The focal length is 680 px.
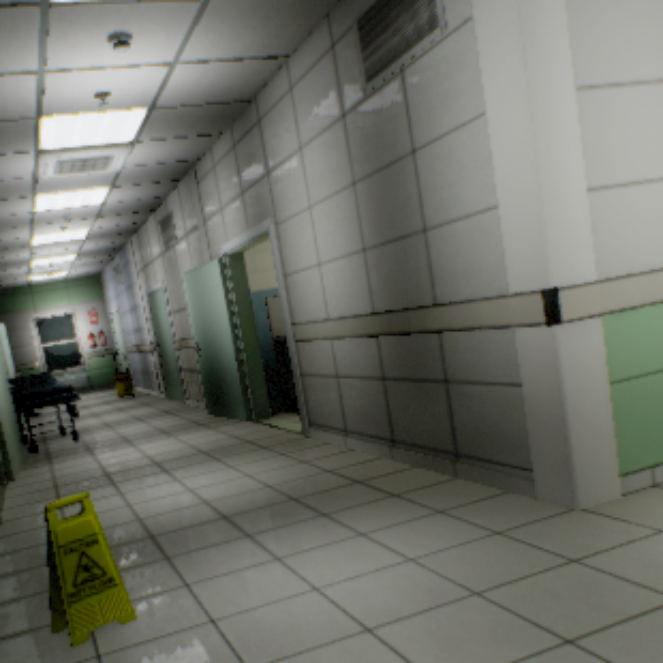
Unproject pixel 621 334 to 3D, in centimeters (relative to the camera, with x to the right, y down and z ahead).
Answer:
(149, 4, 384)

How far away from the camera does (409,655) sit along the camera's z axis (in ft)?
7.77

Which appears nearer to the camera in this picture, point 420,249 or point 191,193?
point 420,249

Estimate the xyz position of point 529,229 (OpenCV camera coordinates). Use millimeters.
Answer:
(965, -487, 3679)

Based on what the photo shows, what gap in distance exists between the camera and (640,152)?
392 centimetres

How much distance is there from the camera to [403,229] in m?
4.75

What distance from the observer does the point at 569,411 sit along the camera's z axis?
12.0 feet

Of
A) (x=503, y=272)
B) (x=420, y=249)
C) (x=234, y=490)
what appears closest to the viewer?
(x=503, y=272)

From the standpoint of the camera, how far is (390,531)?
3.70m

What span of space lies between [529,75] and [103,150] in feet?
16.0

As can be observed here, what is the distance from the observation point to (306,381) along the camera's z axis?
668cm

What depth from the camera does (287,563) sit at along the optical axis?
3.41m

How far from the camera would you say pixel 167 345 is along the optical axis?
487 inches

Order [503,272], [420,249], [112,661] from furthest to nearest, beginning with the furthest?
[420,249], [503,272], [112,661]

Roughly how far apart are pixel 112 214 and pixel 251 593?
352 inches

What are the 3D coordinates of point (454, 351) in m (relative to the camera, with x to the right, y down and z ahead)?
(0.74, 0.15, 4.44)

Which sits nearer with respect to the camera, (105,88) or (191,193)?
(105,88)

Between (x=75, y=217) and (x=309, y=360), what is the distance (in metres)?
5.78

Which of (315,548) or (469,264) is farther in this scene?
(469,264)

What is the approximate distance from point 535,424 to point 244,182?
452cm

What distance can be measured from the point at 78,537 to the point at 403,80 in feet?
10.9

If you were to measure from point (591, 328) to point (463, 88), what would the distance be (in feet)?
4.83

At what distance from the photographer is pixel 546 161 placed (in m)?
3.62
